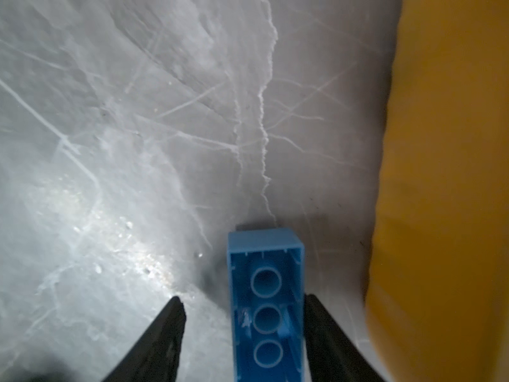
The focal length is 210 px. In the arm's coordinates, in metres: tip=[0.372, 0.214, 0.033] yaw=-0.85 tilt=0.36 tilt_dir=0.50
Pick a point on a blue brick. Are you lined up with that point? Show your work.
Blue brick: pixel (267, 298)
Where the gripper would land: (237, 306)
Error right in the picture ≈ 0.012 m
Error up in the picture ≈ 0.006 m
Picture right, in the arm's axes = (cos(yaw), sin(yaw)) = (cos(-0.85), sin(-0.85)) = (0.660, -0.751)
Picture up, in the arm's axes = (-sin(yaw), cos(yaw)) = (0.751, 0.660)
Move = error right × picture right + error up × picture up = 0.012 × (0.660, -0.751) + 0.006 × (0.751, 0.660) = (0.012, -0.005) m
Goal = tip + move = (0.372, 0.214) + (0.012, -0.005) = (0.384, 0.209) m
Distance to move = √(0.012² + (-0.005)²) = 0.013 m
Lined up (within 0.02 m)? 0.013 < 0.02, so yes
